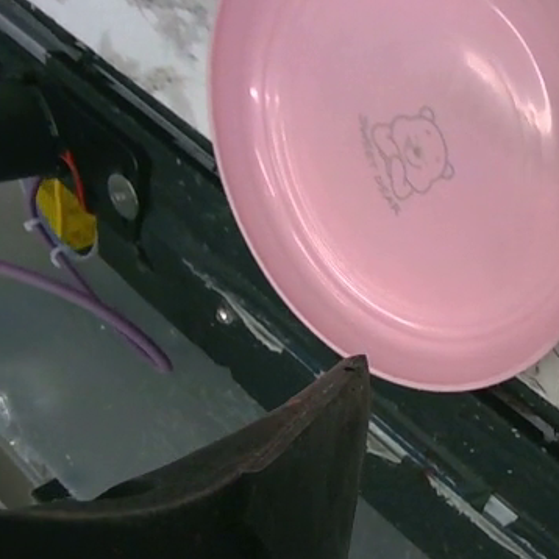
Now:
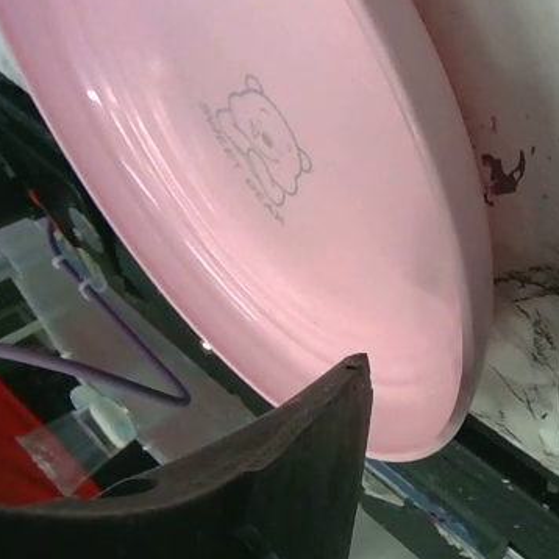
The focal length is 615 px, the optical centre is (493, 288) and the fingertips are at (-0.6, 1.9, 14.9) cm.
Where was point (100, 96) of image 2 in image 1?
[261, 94]
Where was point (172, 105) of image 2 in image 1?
[330, 112]
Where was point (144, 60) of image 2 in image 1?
[322, 75]
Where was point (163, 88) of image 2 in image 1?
[329, 97]
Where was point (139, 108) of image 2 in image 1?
[294, 109]
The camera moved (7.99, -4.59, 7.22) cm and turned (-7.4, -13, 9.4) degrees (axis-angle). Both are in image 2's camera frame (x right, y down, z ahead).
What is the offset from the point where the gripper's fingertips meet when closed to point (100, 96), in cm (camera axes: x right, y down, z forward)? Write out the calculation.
Same point in image 1: (261, 94)
Lens distortion: small
With the camera's turn undone = (261, 94) rotated by (7.4, 13, -9.4) degrees = (369, 48)
Disparity in x = 369 - 100 = 269 px
Pixels from centre = 369 - 493 = -124 px
Depth = (focal length * move right - pixels from centre * move ahead) / disparity = (615 * 7.99 - (-124) * 7.22) / 269 = (4913.85 - (-895.28)) / 269 = 5809.13 / 269 = 21.6 cm
Right of the camera ~ -14.0 cm
Down from the camera ~ -6.9 cm
Offset = (right, down, depth) - fingertips = (-14.0, -6.9, 21.6) - (-0.6, 1.9, 14.9) = (-13.4, -8.8, 6.7) cm
Between the fingers? no
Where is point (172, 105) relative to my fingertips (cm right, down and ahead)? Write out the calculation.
Same point in image 1: (330, 112)
Lens distortion: small
With the camera's turn undone = (330, 112) rotated by (7.4, 13, -9.4) degrees = (436, 50)
Disparity in x = 436 - 172 = 264 px
Pixels from centre = 436 - 493 = -57 px
Depth = (focal length * move right - pixels from centre * move ahead) / disparity = (615 * 7.99 - (-57) * 7.22) / 264 = (4913.85 - (-411.54)) / 264 = 5325.39 / 264 = 20.2 cm
Right of the camera ~ -10.7 cm
Down from the camera ~ -6.1 cm
Offset = (right, down, depth) - fingertips = (-10.7, -6.1, 20.2) - (-0.6, 1.9, 14.9) = (-10.1, -8.0, 5.3) cm
Between the fingers? no
